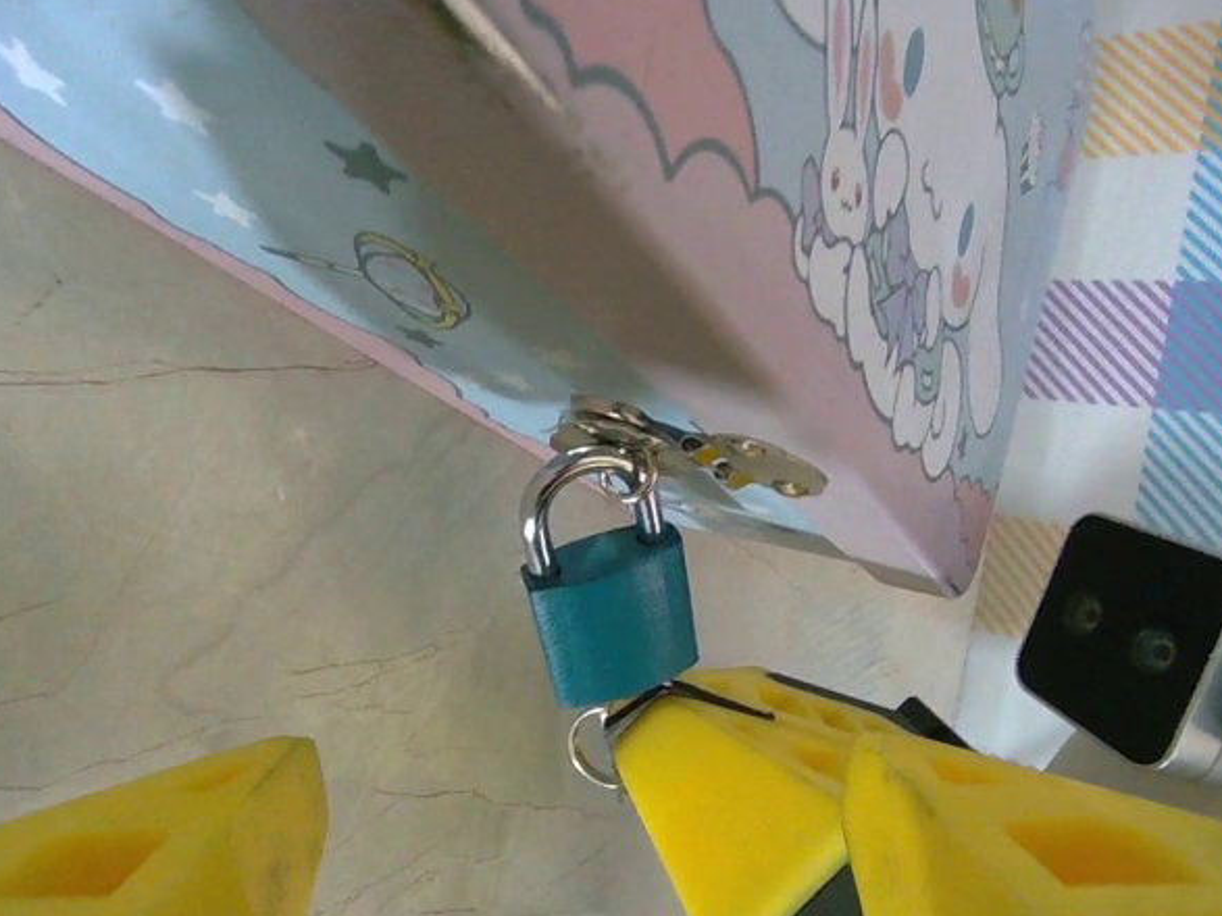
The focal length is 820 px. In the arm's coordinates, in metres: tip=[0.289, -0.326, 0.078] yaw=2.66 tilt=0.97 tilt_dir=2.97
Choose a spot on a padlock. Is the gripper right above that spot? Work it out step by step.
Padlock: pixel (613, 604)
Spot straight below the gripper: (278, 655)
Error right in the image ≈ 0.027 m
Error up in the image ≈ 0.009 m
Image right, in the arm's axes = (cos(yaw), sin(yaw)) = (cos(2.66), sin(2.66)) = (-0.886, 0.463)
Image up, in the arm's axes = (-sin(yaw), cos(yaw)) = (-0.463, -0.886)
Move = error right * image right + error up * image up = 0.027 * (-0.886, 0.463) + 0.009 * (-0.463, -0.886) = (-0.028, 0.005) m
New position = tip + move = (0.289, -0.326) + (-0.028, 0.005) = (0.261, -0.321) m
Distance to move = sqrt((-0.028)^2 + 0.005^2) = 0.028 m
Lined up (within 0.02 m)? 0.028 >= 0.02, so no
